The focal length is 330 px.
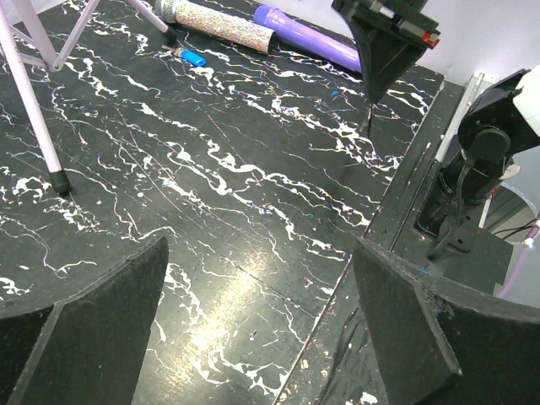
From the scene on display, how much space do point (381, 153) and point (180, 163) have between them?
28.6 centimetres

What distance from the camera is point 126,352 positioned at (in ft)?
0.348

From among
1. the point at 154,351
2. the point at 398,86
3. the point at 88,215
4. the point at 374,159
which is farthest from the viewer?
the point at 398,86

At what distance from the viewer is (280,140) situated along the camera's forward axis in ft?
1.566

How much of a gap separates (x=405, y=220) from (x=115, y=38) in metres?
0.576

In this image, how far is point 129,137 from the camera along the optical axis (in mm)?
459

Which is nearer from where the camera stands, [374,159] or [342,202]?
[342,202]

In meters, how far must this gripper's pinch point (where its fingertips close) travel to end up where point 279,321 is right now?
0.214

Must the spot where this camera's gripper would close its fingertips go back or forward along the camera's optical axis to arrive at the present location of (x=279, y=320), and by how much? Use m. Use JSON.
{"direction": "forward", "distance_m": 0.189}

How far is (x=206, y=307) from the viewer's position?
1.116ft

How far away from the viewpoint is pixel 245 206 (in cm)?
41.1

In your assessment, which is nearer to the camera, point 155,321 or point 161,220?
point 155,321

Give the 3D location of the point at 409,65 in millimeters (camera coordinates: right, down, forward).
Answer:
(160, -153, 359)

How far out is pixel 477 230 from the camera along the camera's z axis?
412 millimetres

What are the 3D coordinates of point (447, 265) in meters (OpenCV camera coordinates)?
(0.217, 0.071, 0.387)

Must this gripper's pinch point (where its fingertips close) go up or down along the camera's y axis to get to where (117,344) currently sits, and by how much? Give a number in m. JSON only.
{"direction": "down", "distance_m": 0.025}

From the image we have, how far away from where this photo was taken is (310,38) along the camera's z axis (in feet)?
1.896

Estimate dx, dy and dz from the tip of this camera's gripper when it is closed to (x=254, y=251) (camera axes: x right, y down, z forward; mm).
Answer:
(-9, 35, 229)

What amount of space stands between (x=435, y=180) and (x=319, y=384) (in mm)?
308

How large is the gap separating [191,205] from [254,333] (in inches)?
6.64

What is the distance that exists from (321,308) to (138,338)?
0.860 feet

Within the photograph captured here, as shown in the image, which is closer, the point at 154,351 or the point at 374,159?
the point at 154,351

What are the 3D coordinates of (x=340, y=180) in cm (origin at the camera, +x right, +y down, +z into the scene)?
(10.3, -3.3, 44.5)

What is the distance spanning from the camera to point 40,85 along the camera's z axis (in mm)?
506

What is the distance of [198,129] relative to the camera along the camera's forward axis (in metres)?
0.477

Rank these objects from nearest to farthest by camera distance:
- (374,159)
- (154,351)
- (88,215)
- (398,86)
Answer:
1. (154,351)
2. (88,215)
3. (374,159)
4. (398,86)

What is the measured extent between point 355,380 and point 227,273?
0.165m
